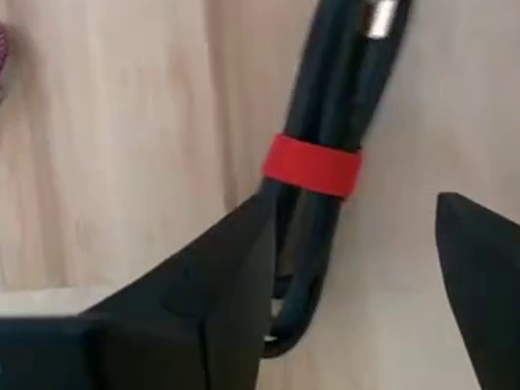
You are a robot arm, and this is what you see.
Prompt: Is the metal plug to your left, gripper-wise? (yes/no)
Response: no

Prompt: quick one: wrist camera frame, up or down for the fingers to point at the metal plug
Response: up

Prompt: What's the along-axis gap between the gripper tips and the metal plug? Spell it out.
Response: seven centimetres

